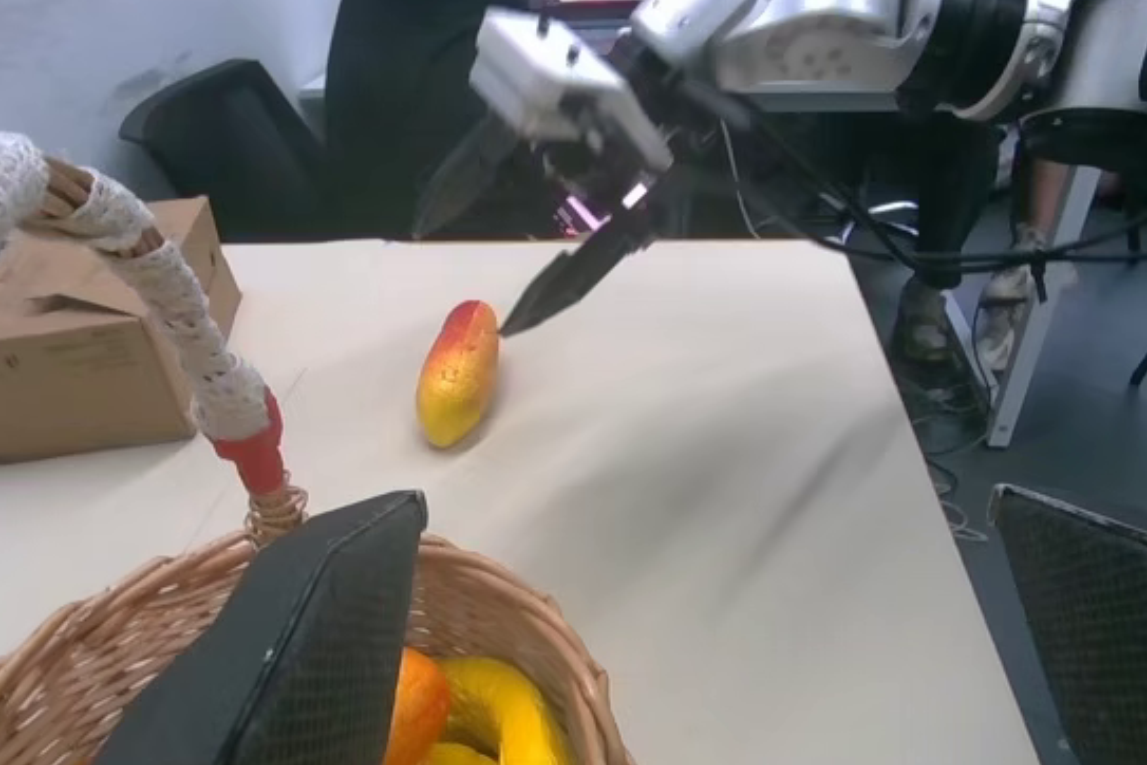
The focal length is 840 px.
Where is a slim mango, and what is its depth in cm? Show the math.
Location: (457, 372)
Endpoints: (419, 375), (497, 375)
Apparent span = 497 - 419 = 78 px
Actual span ≈ 5.0 cm
Distance from the camera = focal length × actual span / apparent span = 840 × 5.0 / 78 = 53.8 cm
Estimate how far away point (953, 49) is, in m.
0.346
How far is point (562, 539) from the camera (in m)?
0.431
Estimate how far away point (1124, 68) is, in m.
0.338
